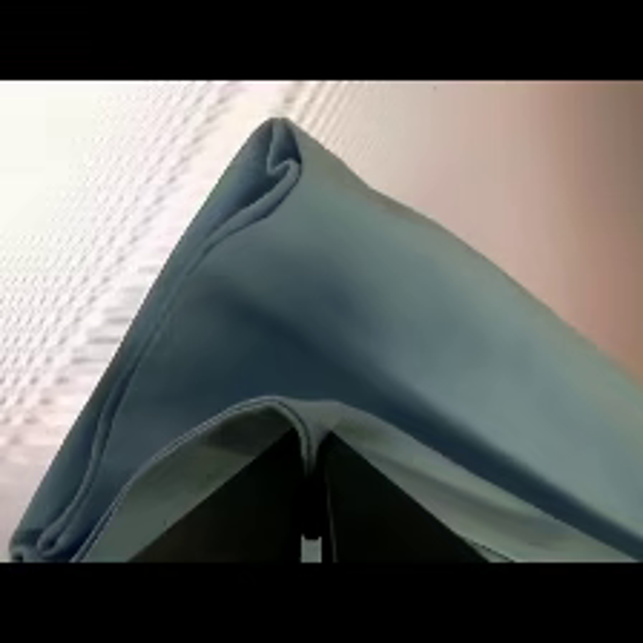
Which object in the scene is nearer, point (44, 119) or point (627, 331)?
point (44, 119)

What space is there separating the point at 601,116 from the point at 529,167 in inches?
1.49

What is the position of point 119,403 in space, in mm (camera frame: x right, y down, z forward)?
(-59, 23, 223)

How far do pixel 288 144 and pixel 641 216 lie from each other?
0.17 meters

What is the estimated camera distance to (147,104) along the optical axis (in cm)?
20.3

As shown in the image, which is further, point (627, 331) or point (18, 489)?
point (627, 331)

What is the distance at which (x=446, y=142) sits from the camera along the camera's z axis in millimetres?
249

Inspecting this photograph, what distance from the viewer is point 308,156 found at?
0.764 ft

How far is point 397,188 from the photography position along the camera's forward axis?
0.25 m

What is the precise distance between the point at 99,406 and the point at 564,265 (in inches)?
7.77

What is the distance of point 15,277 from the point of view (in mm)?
207

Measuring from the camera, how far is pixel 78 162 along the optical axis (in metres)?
0.20

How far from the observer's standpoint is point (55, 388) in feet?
0.73

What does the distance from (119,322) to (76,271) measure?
2.2 cm

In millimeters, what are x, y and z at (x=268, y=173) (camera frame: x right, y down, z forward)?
(-11, -53, 230)

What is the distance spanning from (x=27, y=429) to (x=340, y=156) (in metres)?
0.14

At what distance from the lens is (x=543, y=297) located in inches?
11.58

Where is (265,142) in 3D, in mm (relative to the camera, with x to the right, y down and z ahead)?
(-11, -62, 225)

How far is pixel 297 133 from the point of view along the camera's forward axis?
0.23 m
